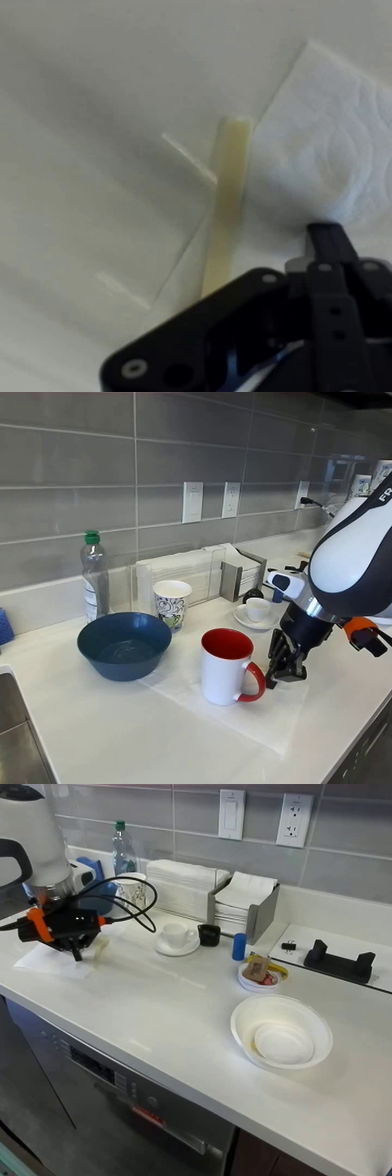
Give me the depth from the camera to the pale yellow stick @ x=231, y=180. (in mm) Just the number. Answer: 156
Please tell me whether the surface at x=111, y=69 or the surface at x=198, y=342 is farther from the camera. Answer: surface at x=111, y=69
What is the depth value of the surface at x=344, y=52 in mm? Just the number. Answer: 125
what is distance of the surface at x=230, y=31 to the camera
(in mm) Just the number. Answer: 126
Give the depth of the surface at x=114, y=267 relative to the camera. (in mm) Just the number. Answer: 190
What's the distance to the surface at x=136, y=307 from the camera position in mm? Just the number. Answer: 204
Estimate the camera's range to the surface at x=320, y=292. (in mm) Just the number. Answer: 104
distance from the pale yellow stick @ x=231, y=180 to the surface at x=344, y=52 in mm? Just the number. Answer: 62
